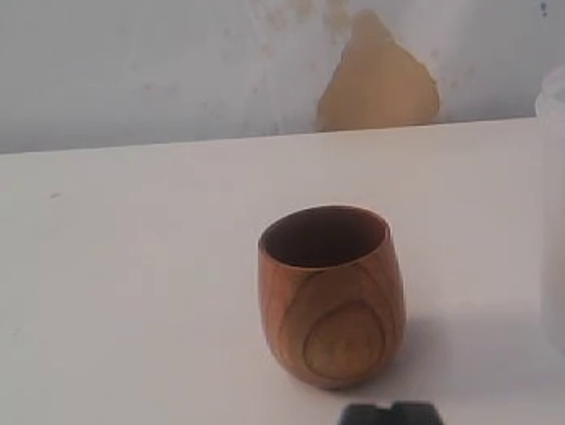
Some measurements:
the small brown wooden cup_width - 7.0 centimetres.
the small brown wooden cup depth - 37.3 centimetres.
